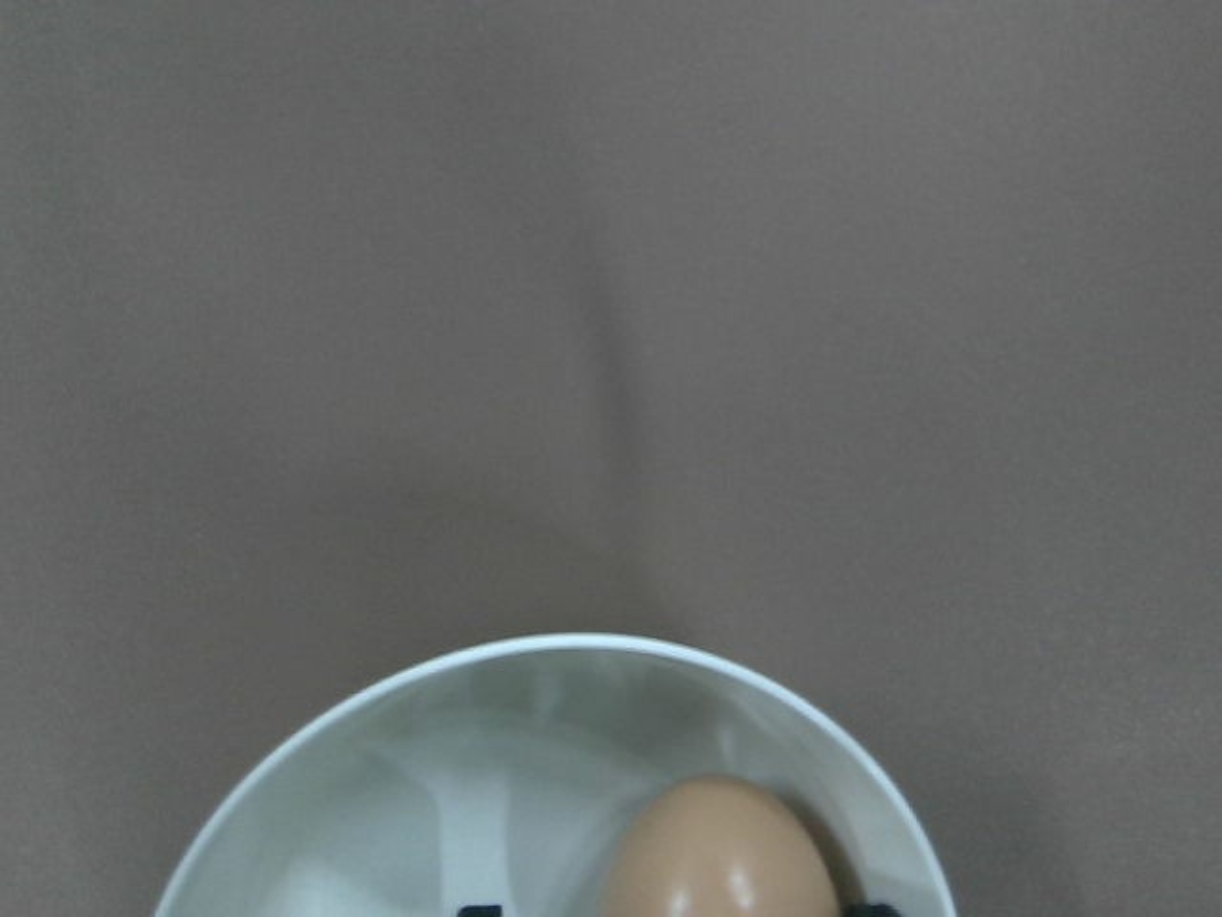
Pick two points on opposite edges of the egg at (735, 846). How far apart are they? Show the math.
Physical span: about 3.2 cm
Opposite edges: (619, 846), (814, 846)
Span in the image = 814 - 619 = 195 px
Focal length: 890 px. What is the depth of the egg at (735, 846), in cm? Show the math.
Distance = focal length * physical span / span in the image = 890 * 3.2 / 195 = 14.6 cm
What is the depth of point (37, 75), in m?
0.17
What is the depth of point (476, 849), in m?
0.17
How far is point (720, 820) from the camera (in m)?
0.14
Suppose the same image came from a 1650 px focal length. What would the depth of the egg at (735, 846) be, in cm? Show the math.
Distance = focal length * physical span / span in the image = 1650 * 3.2 / 195 = 27.1 cm
